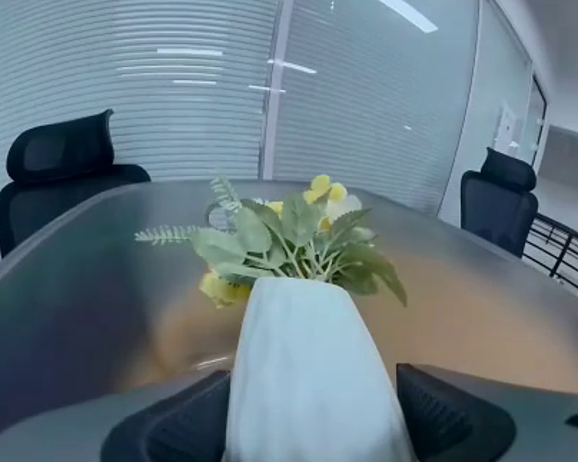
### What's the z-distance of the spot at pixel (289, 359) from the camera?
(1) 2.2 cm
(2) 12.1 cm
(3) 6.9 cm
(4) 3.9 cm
(3)

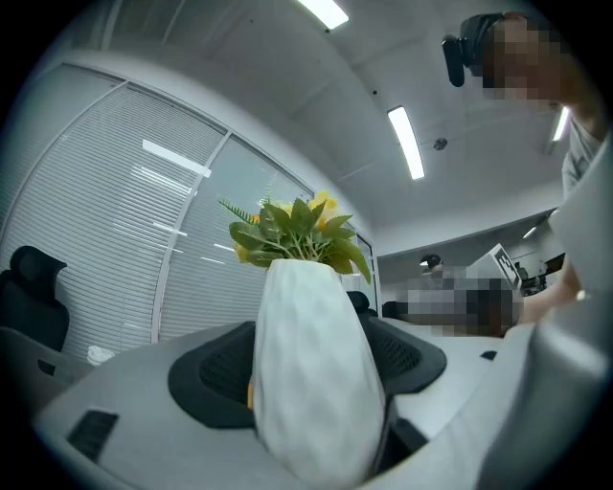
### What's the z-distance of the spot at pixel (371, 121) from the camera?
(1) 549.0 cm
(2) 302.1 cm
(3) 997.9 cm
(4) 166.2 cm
(4)

